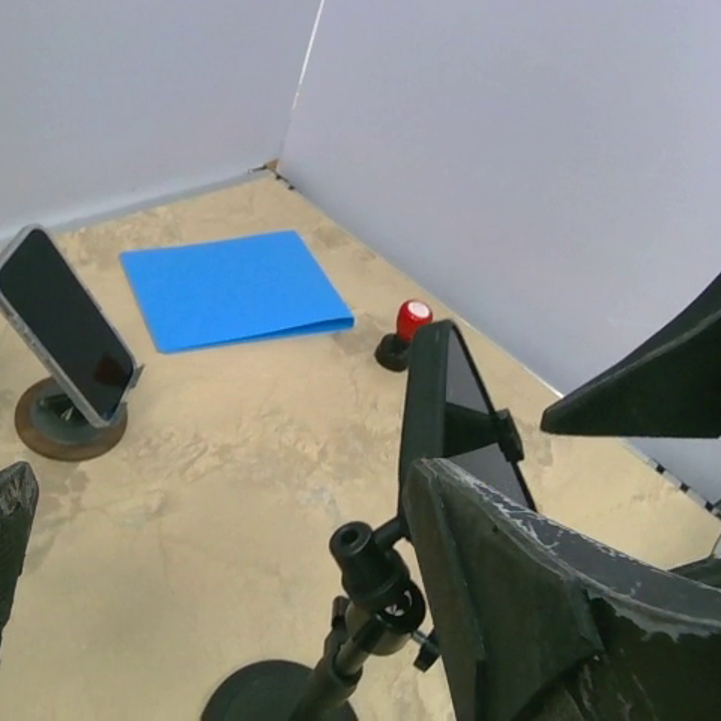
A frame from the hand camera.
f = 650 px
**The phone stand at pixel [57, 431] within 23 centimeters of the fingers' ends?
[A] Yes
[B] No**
B

